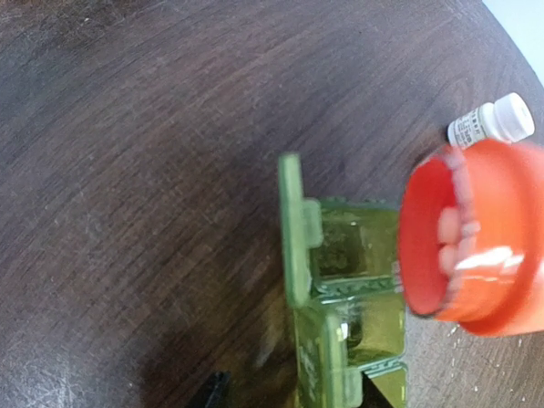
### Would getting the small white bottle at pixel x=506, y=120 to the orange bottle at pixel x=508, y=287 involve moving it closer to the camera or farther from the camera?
closer

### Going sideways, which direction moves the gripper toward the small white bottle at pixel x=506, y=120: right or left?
right

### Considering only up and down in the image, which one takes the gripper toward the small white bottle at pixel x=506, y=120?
up

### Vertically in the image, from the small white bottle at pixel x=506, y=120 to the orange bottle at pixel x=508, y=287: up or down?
down

